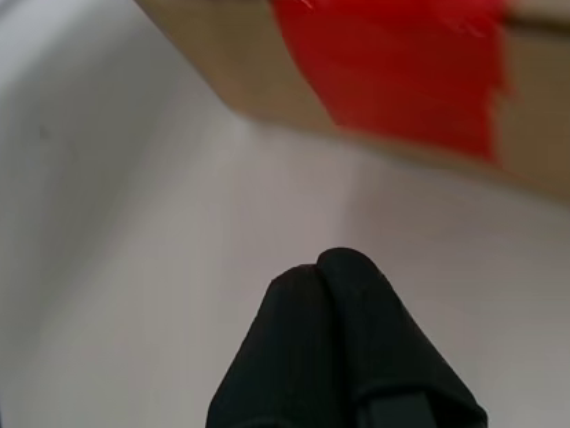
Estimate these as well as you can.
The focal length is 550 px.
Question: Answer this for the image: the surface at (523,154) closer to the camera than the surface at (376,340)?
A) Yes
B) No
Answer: B

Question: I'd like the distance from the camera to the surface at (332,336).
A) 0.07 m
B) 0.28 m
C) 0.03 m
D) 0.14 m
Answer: A

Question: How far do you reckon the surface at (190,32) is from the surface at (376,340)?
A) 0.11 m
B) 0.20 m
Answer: A

